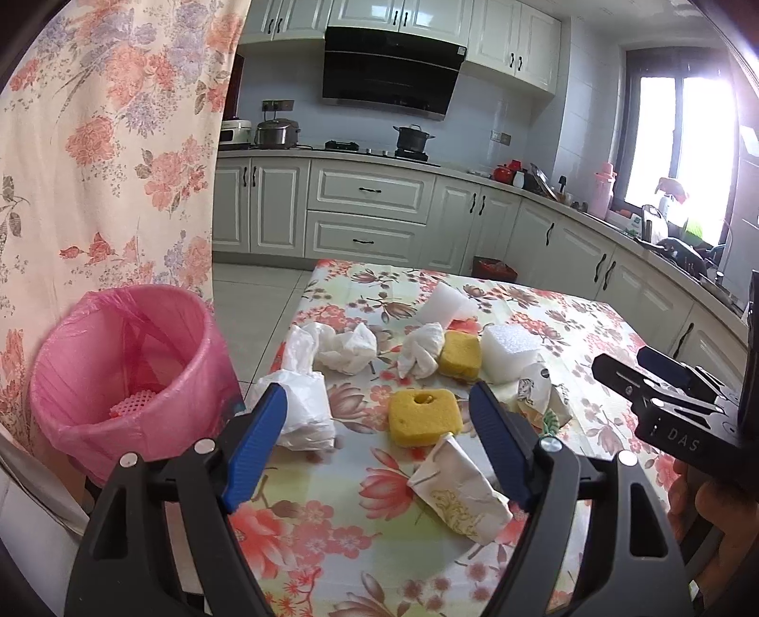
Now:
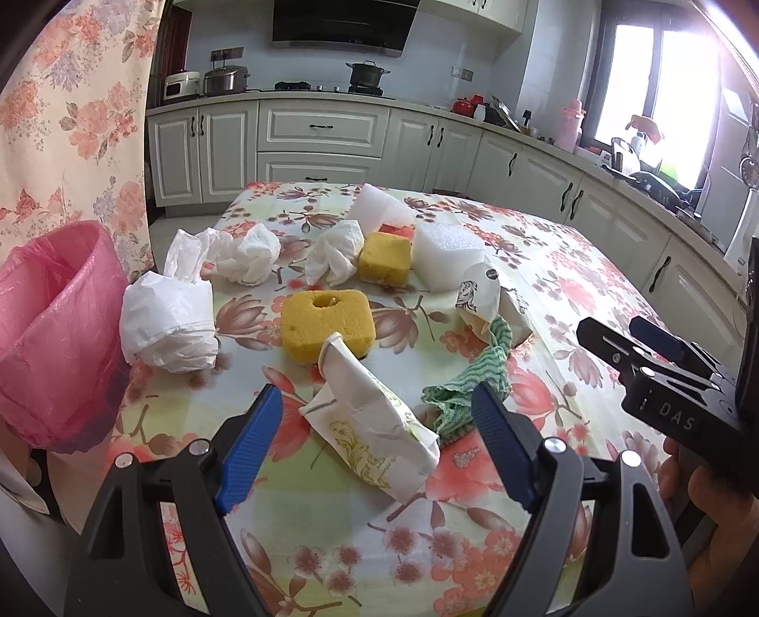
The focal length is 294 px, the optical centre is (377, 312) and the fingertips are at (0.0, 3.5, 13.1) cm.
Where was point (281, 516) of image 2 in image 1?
[392, 559]
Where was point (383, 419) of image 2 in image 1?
[479, 490]
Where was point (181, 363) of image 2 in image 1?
[306, 445]
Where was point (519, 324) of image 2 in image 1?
[563, 413]
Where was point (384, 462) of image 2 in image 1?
[476, 518]
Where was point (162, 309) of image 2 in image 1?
[298, 404]
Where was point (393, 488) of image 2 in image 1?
[480, 535]
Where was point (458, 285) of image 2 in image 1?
[516, 379]
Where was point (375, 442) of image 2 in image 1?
[472, 505]
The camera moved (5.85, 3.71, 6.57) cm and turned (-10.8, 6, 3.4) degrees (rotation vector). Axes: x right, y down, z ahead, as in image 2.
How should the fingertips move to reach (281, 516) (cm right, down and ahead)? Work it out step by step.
Same point in image 1: (392, 559)
Lens distortion: too large to triangulate
Depth by eye ≈ 13.1 cm
Right of the camera ≈ -5.5 cm
Down from the camera ≈ 11.7 cm
Offset = (right, down, depth) - fingertips = (-5.5, 11.7, 13.1) - (0.0, 3.5, 13.1) = (-5.5, 8.2, 0.0) cm
Between the fingers? no
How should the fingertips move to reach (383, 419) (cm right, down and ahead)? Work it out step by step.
Same point in image 1: (479, 490)
Lens distortion: too large to triangulate
Depth by eye ≈ 14.0 cm
Right of the camera ≈ 0.3 cm
Down from the camera ≈ 5.4 cm
Offset = (right, down, depth) - fingertips = (0.3, 5.4, 14.0) - (0.0, 3.5, 13.1) = (0.3, 1.9, 0.9) cm
Between the fingers? no
